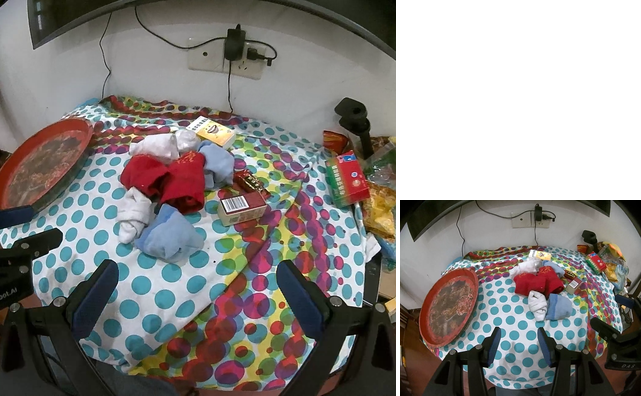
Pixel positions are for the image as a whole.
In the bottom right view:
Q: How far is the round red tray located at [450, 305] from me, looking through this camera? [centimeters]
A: Roughly 27.1 cm.
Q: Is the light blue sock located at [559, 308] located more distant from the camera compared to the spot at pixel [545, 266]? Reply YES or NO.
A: NO.
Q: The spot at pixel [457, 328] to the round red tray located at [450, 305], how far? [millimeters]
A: Roughly 105 mm.
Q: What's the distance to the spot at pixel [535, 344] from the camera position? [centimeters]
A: Roughly 20.0 cm.
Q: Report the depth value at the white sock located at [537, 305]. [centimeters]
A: Roughly 21.0 cm.
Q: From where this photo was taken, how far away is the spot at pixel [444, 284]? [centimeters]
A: Roughly 33.3 cm.
